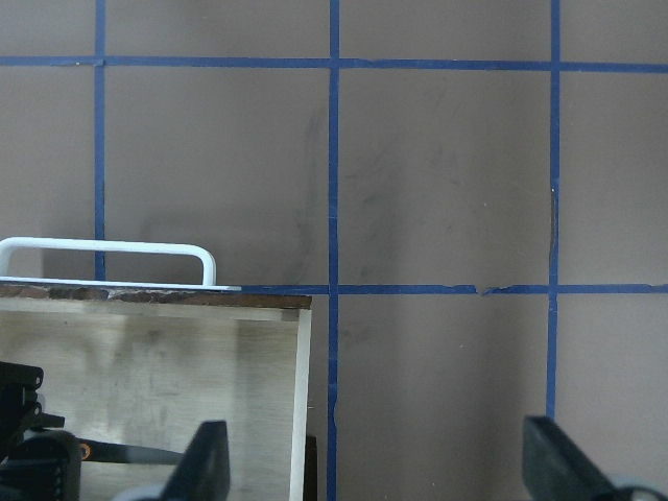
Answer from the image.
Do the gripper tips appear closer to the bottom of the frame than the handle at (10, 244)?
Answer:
yes
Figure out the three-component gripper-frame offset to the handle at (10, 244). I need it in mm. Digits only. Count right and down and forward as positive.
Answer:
[-258, -44, 209]
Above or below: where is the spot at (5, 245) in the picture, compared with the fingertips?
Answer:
above
